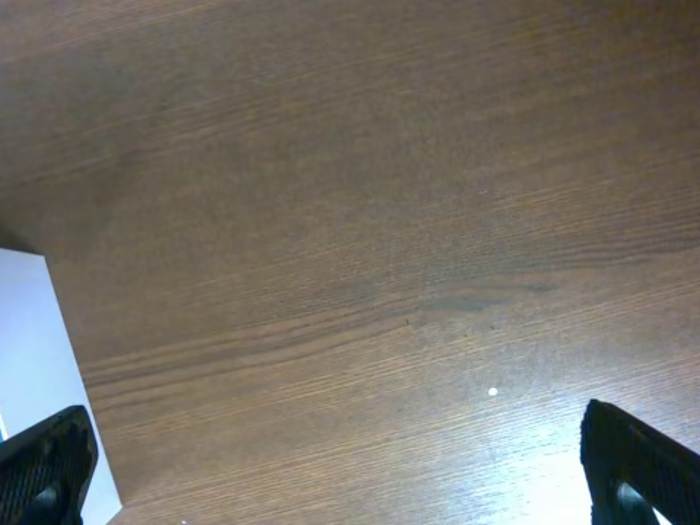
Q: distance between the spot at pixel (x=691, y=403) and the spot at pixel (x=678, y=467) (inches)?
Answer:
roughly 13.5in
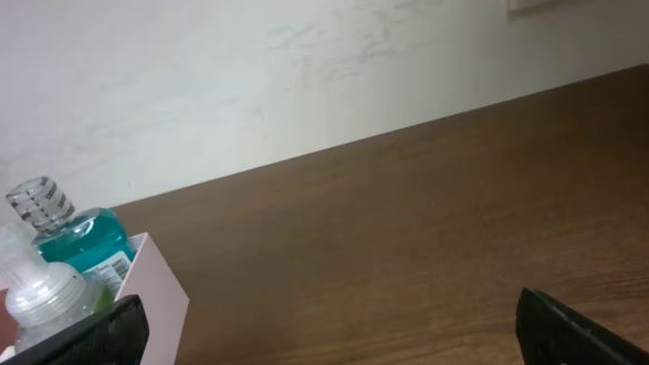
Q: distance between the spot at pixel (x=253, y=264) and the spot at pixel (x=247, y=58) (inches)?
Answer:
roughly 12.7in
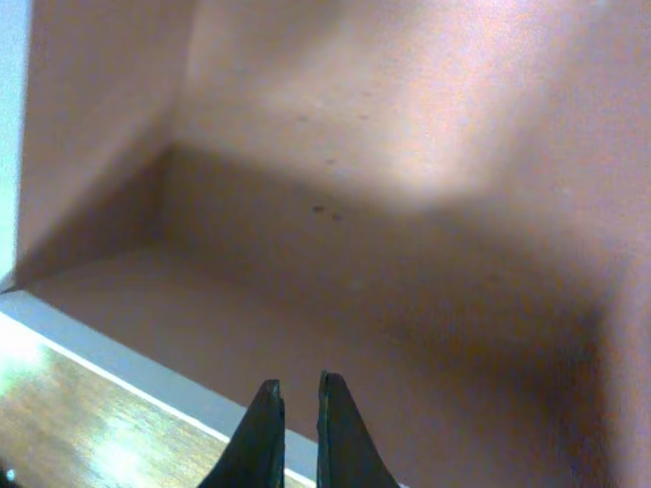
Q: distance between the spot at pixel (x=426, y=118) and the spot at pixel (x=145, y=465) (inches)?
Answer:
roughly 9.8in
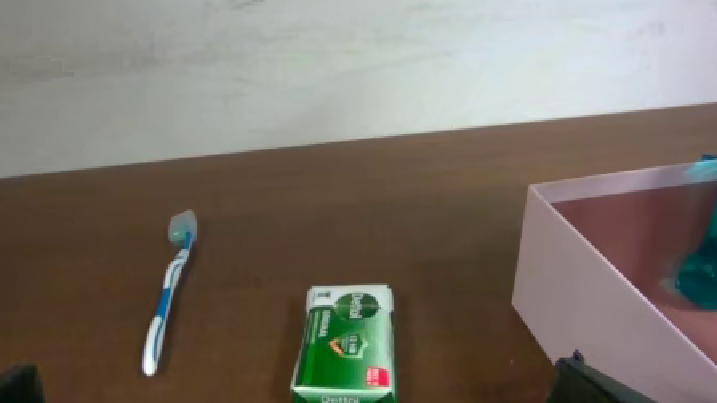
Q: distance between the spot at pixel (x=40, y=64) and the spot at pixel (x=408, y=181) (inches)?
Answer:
roughly 16.5in
